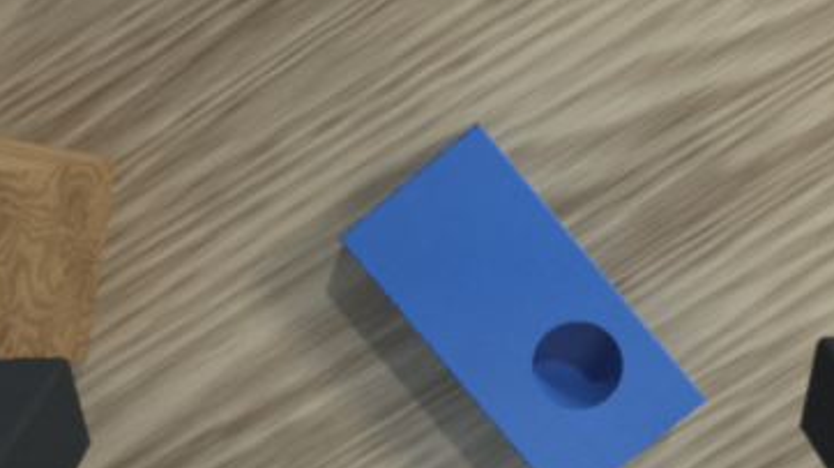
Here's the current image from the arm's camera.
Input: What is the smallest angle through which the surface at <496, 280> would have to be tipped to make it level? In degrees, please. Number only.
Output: 0
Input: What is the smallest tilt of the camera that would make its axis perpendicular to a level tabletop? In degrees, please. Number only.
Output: 9
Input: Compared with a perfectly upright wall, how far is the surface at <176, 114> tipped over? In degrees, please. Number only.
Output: 90
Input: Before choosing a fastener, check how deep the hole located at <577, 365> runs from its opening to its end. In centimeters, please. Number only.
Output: 1.3
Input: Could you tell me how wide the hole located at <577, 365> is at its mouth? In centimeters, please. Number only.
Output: 1.8
